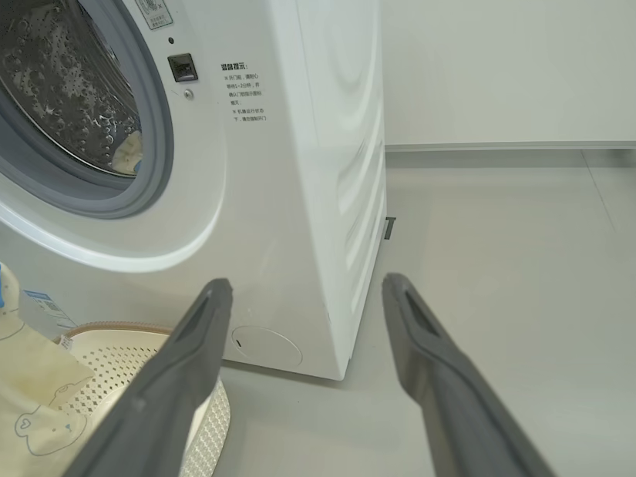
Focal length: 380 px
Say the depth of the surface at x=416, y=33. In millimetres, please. Its depth is about 789 mm.
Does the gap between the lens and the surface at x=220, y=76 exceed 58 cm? No.
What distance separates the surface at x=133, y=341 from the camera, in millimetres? Looks like 574 mm.
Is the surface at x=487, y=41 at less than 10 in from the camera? No.
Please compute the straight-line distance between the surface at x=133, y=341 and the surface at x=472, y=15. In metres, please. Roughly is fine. Approximately 0.86 m.
